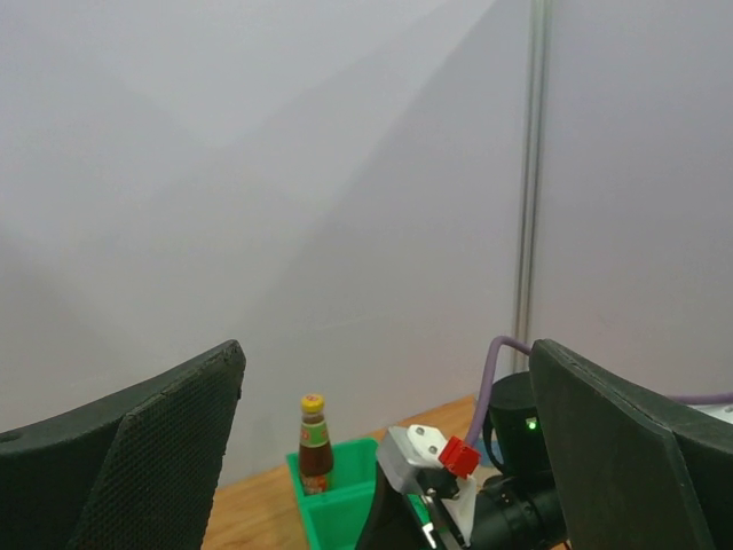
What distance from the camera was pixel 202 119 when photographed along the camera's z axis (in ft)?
2.278

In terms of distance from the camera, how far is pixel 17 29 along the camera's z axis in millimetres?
572

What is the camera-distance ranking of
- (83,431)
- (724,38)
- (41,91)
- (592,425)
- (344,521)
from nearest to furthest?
(83,431), (592,425), (41,91), (344,521), (724,38)

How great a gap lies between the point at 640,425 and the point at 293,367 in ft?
2.594

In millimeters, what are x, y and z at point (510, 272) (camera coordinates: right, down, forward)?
(322, -6, 1091)

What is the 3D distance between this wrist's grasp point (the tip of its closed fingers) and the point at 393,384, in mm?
848

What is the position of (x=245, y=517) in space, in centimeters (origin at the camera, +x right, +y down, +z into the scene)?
(-18.1, 36.5, 74.5)

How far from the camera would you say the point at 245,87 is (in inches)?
28.25

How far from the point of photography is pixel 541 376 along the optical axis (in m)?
0.138

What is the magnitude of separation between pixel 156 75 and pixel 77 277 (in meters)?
0.282

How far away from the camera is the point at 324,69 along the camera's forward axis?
77.5 centimetres

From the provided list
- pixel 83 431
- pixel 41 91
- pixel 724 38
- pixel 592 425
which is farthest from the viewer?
pixel 724 38

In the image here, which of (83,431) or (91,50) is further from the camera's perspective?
(91,50)

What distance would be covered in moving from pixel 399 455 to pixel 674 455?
0.845ft

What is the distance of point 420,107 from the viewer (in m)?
0.883

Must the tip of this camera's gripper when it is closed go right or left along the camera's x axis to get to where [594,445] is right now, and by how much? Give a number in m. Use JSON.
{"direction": "right", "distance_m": 0.042}

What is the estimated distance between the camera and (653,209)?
2.779 ft

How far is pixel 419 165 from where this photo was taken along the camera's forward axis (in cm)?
90.7

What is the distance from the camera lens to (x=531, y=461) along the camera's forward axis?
1.101 ft

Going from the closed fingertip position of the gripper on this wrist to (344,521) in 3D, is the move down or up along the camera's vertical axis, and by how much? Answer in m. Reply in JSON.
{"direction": "down", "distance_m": 0.316}

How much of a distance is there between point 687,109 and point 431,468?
2.566 ft

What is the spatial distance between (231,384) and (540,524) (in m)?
0.297

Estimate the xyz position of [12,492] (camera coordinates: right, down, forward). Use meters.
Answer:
(-0.039, 0.024, 0.056)

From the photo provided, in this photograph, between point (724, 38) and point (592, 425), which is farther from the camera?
point (724, 38)

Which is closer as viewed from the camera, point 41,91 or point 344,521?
point 41,91

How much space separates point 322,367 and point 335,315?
94 millimetres

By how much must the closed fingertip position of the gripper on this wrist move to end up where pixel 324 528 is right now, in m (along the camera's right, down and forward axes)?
(-0.062, 0.321, 0.512)
